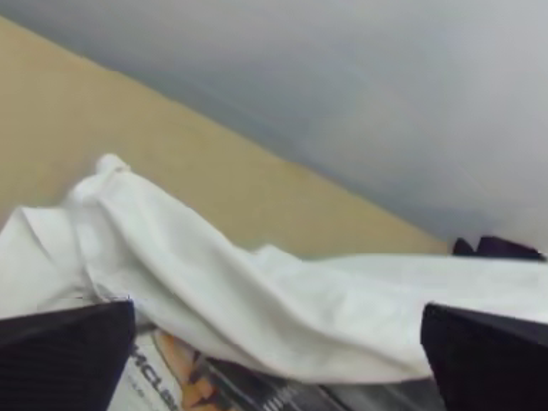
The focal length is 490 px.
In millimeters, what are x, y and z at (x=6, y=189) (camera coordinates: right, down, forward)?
(-211, -11, 348)

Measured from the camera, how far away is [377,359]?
28.3cm

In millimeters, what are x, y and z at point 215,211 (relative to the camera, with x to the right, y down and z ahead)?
(-59, 6, 499)

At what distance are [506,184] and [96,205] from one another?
84.1 cm

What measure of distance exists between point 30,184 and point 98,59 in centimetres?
31.7

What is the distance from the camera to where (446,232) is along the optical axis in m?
1.062

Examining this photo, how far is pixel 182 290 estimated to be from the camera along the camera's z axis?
312 mm

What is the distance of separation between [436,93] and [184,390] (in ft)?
1.898

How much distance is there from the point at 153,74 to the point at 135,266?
39.5cm

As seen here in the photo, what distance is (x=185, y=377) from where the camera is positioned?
13.62 inches

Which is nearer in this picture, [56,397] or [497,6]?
[56,397]

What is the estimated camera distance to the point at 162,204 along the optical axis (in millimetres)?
341

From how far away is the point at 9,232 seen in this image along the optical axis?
12.88 inches

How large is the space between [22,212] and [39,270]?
0.048 metres

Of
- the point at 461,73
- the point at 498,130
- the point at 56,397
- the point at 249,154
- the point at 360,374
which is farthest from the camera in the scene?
the point at 498,130

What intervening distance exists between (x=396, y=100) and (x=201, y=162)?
14.00 inches

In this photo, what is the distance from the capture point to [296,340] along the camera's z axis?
0.298 m

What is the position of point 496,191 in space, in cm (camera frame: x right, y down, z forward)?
(45.8, -2.7, 94.2)

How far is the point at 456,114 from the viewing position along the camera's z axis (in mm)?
755

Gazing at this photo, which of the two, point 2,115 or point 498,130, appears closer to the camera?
point 2,115

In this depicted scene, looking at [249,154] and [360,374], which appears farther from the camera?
[249,154]

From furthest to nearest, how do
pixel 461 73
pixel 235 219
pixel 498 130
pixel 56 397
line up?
pixel 498 130
pixel 461 73
pixel 235 219
pixel 56 397

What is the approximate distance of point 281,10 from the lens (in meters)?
0.588
